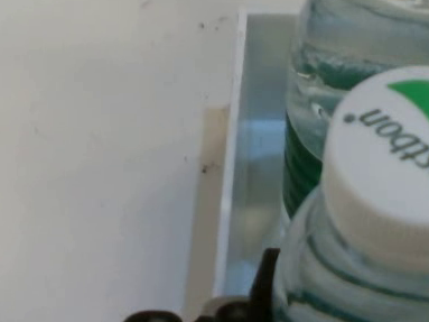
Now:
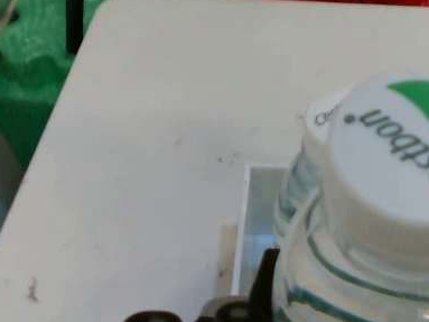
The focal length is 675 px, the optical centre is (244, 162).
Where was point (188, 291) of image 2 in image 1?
[161, 192]
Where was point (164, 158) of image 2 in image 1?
[127, 24]
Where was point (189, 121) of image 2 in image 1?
out of view
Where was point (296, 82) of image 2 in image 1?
out of view
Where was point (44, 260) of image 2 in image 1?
out of view
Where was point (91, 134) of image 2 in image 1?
out of view
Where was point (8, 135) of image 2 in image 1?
out of view
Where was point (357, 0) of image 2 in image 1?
out of view
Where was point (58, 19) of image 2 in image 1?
out of view
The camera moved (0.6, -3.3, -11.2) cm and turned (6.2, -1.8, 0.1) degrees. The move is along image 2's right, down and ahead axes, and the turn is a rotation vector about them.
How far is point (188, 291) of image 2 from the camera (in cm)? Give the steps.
Match in image 1: (161, 192)
Lens distortion: small
With the camera's turn undone = (161, 192) rotated by (-6.2, 1.8, -0.1) degrees = (182, 266)
Parallax in y = 266 − 291 = -25 px
Pixels from centre = 266 − 162 = 104 px
Depth = (focal length × move down − pixels from centre × move ahead) ÷ parallax = (675 × (-3.3) − 104 × (-11.2)) ÷ (-25) = (-2227.5 − (-1164.8)) ÷ (-25) = -1062.7 ÷ (-25) = 42.5 cm
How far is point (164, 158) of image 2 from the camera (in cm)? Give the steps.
Match in image 1: (127, 24)
Lens distortion: small
With the camera's turn undone = (127, 24) rotated by (-6.2, 1.8, -0.1) degrees = (150, 99)
Parallax in y = 99 − 158 = -59 px
Pixels from centre = 99 − 162 = -63 px
Depth = (focal length × move down − pixels from centre × move ahead) ÷ parallax = (675 × (-3.3) − (-63) × (-11.2)) ÷ (-59) = (-2227.5 − 705.6) ÷ (-59) = -2933.1 ÷ (-59) = 49.7 cm
